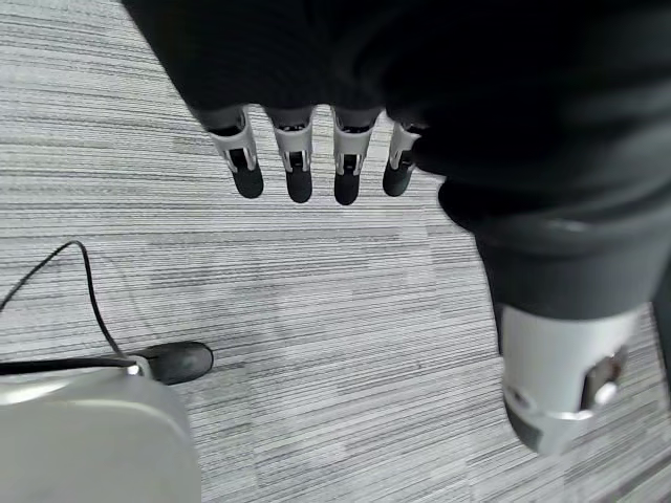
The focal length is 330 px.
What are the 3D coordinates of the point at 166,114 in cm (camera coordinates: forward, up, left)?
(61.5, 29.4, 33.4)

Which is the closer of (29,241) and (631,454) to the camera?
(29,241)

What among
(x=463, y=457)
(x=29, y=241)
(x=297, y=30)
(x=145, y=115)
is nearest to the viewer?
(x=297, y=30)

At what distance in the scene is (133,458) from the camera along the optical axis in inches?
8.25

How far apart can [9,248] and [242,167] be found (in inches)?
22.83

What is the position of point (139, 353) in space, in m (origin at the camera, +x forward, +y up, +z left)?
(0.532, -0.134, 0.331)

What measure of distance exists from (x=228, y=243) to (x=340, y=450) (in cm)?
46.3

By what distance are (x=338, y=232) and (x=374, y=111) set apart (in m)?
0.629

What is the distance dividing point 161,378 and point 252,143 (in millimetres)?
505

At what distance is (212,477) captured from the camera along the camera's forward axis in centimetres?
56.1

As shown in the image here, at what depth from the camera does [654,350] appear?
1.197 m

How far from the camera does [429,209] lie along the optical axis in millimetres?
843

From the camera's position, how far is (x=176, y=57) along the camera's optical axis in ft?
0.211

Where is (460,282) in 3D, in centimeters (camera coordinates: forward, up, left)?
(85.0, -2.9, -30.2)

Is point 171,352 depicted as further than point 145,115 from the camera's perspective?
No

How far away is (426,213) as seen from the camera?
2.744ft

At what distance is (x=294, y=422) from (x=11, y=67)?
78.2 centimetres

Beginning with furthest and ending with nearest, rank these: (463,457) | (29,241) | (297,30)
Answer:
(463,457) > (29,241) > (297,30)

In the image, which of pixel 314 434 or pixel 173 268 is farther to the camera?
pixel 314 434

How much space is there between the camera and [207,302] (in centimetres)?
59.6

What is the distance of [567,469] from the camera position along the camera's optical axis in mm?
908

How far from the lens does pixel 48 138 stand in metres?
0.538

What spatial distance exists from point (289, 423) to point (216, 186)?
1.566ft
